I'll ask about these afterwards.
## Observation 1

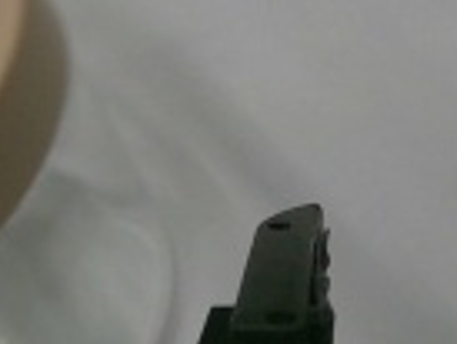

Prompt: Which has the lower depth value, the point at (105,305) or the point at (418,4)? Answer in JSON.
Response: {"estimate": "point at (105,305)"}

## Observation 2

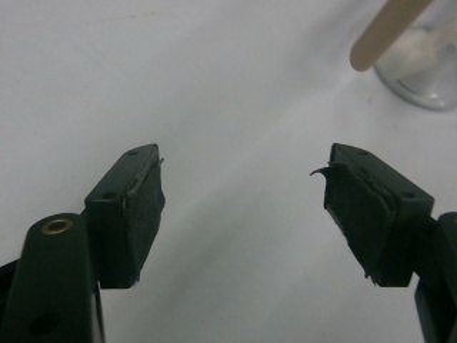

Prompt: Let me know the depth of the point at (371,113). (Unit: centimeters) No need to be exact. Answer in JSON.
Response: {"estimate_cm": 20}

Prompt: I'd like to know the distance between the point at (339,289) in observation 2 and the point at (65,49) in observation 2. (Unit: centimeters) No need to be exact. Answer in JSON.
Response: {"estimate_cm": 21}

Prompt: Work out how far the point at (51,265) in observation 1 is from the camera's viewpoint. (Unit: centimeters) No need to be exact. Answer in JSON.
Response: {"estimate_cm": 19}

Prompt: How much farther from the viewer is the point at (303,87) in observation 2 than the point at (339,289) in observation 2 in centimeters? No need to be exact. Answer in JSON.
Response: {"estimate_cm": 4}

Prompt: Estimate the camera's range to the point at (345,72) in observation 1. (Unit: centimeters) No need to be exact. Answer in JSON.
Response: {"estimate_cm": 21}

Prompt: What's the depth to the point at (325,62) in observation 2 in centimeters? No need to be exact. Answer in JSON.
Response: {"estimate_cm": 21}

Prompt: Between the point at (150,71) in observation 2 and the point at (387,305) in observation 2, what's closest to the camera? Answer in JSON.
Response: {"estimate": "point at (387,305) in observation 2"}

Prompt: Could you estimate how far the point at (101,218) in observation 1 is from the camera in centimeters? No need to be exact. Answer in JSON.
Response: {"estimate_cm": 19}

